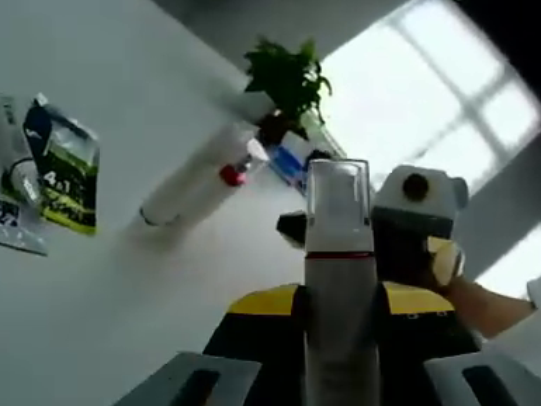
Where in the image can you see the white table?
[21,40]

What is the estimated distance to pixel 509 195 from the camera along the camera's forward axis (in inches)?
75.64

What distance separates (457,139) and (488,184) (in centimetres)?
47.7

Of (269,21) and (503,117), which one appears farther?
(269,21)

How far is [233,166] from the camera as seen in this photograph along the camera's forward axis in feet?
1.08

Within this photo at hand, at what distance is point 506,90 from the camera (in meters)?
1.86

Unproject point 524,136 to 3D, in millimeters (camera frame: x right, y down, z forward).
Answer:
(2187, -509, 1842)

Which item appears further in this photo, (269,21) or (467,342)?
(269,21)

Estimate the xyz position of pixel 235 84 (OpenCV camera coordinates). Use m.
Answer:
(-0.183, -0.550, 1.336)

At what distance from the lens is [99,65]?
1.424 ft

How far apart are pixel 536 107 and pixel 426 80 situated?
1121mm

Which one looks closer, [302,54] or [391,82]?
[302,54]

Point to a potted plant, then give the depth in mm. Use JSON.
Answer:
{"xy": [287, 80], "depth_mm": 1008}

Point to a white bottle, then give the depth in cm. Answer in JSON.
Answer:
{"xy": [339, 298], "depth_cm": 10.6}

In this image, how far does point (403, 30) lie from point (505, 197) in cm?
175.5

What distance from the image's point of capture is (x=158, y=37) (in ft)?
2.59

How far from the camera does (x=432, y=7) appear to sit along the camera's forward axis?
2.00m

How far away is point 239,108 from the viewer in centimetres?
106.5

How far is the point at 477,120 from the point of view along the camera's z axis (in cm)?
200.1

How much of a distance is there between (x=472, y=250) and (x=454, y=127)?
108.2 centimetres
